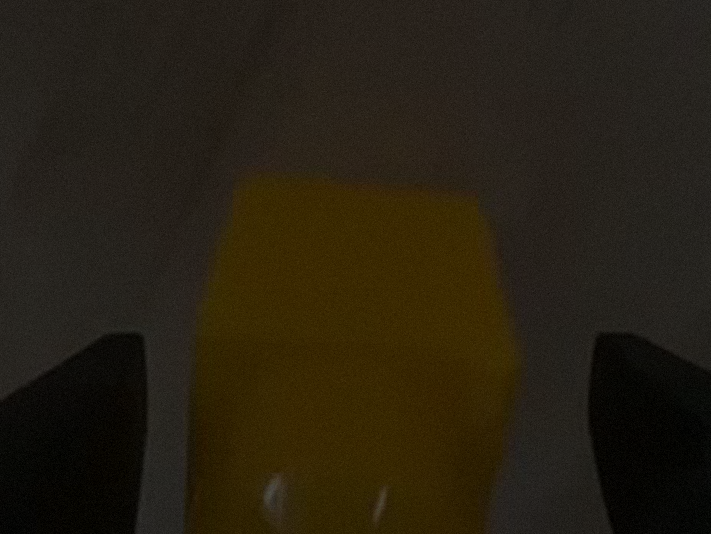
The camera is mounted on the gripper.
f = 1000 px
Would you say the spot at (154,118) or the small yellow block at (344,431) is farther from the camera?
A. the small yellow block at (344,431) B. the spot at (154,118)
B.
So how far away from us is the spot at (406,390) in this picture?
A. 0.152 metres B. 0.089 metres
B.
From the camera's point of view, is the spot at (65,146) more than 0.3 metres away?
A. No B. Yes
A.
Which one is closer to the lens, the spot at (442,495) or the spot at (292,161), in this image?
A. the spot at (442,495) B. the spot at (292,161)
A.
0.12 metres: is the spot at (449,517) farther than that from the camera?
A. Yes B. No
B.
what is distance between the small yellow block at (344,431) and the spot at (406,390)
0.007 metres
